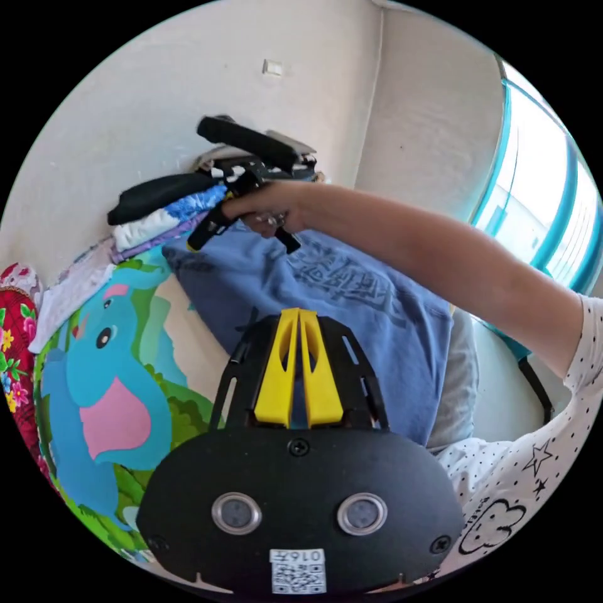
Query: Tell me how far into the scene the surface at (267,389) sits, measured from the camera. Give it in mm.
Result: 69 mm
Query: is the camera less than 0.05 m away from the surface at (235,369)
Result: no
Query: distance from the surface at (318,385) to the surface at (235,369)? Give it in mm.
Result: 39 mm
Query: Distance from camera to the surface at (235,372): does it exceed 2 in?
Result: yes
